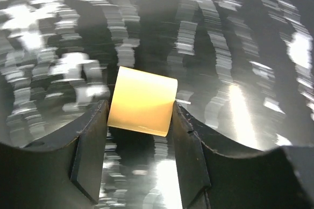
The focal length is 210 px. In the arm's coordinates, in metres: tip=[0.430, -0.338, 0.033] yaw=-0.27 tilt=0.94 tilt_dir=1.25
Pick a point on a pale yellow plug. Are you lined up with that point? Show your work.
Pale yellow plug: at (142, 99)
Where the gripper would land if lowered straight down: (140, 109)
Offset right in the image ~ 0.000 m
Offset up in the image ~ 0.006 m
Image right, in the arm's axes = (cos(yaw), sin(yaw)) = (cos(-0.27), sin(-0.27)) = (0.964, -0.267)
Image up, in the arm's axes = (-sin(yaw), cos(yaw)) = (0.267, 0.964)
Move = offset right * image right + offset up * image up = 0.000 * (0.964, -0.267) + 0.006 * (0.267, 0.964) = (0.002, 0.006) m
Target = tip + move = (0.430, -0.338) + (0.002, 0.006) = (0.432, -0.332) m
Distance to move = sqrt(0.002**2 + 0.006**2) = 0.006 m
Lined up (within 0.02 m)? 0.006 < 0.02, so yes
